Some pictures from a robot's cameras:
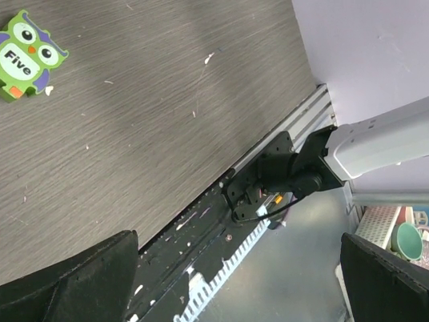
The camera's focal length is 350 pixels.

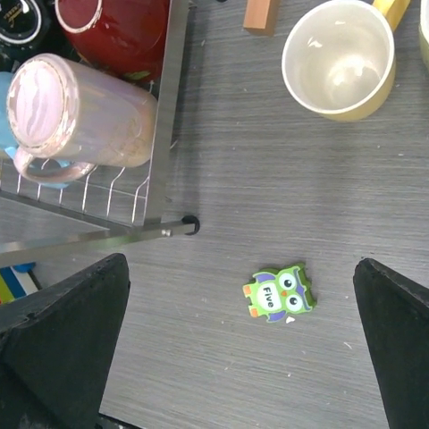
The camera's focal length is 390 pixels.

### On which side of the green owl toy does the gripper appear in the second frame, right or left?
Left

